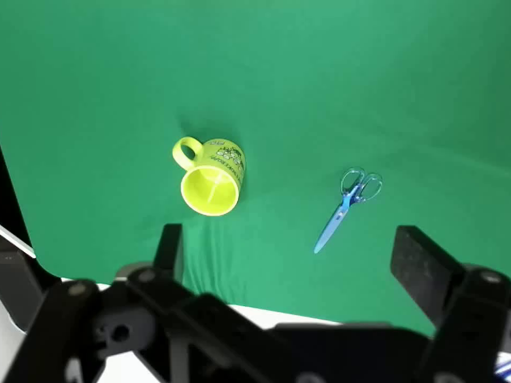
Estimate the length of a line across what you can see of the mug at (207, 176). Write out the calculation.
Physical span ≈ 12.0 cm
Endpoints: (205, 215), (209, 140)
Span in the image = sqrt((209 - 205)^2 + (215 - 140)^2) = 75 px
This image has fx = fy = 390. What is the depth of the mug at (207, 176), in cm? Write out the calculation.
Distance from the camera = focal length * physical span / span in the image = 390 * 12.0 / 75 = 62.4 cm
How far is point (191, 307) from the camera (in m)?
0.09
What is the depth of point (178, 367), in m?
0.10
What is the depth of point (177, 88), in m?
0.60
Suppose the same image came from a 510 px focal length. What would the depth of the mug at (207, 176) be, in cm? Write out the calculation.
Distance from the camera = focal length * physical span / span in the image = 510 * 12.0 / 75 = 81.6 cm
